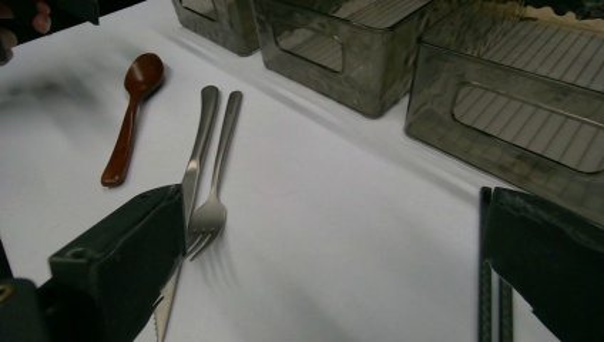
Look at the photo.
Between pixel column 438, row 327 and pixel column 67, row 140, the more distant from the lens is pixel column 67, row 140.
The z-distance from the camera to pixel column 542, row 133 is 23.1 cm.
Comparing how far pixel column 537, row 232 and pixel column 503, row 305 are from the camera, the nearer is pixel column 537, row 232.
